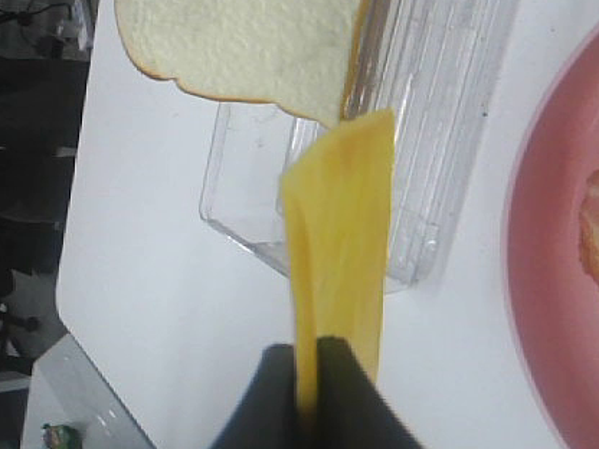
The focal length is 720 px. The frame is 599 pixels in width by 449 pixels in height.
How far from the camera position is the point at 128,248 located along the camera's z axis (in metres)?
0.595

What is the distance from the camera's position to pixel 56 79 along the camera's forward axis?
52.38 inches

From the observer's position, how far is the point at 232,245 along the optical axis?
47.5 cm

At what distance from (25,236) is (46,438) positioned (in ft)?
3.735

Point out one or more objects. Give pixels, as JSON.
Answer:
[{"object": "cheese", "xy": [340, 235]}]

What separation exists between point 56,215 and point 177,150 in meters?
0.934

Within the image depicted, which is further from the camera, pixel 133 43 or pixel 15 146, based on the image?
pixel 15 146

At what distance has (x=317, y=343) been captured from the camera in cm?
11.5

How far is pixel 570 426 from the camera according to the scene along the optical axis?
0.852ft

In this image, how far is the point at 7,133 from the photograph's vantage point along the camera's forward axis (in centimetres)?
127.8

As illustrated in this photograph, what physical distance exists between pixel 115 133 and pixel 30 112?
74.8cm

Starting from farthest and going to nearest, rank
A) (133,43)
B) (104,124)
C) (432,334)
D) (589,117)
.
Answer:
(104,124)
(133,43)
(432,334)
(589,117)

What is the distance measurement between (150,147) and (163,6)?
0.214 meters

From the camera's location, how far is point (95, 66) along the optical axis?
25.67 inches

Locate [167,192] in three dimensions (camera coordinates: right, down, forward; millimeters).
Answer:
(-100, -25, 546)

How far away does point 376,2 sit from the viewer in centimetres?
36.0

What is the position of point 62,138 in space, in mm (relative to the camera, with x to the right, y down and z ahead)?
(-442, -160, 1339)

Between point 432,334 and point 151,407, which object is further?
point 151,407
